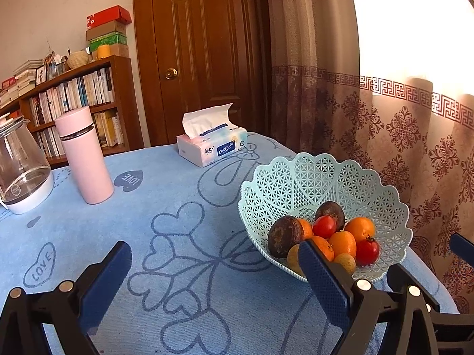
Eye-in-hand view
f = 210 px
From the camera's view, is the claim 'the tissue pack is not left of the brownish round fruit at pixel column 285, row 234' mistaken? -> yes
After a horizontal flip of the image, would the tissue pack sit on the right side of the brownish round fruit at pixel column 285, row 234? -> yes
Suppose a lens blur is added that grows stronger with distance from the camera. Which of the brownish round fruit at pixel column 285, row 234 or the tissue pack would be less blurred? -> the brownish round fruit
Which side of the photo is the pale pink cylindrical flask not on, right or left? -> right
